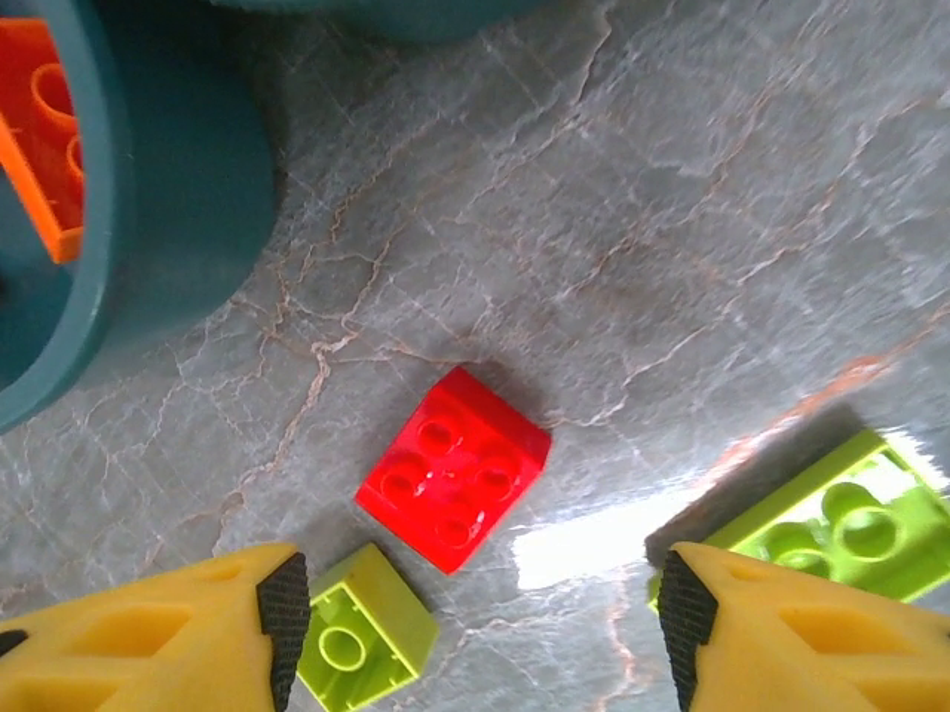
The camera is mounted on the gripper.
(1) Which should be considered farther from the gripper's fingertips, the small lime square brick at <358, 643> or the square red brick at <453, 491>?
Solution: the small lime square brick
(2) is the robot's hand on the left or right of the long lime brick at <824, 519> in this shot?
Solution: left
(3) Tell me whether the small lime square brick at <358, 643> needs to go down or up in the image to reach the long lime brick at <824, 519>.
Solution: up
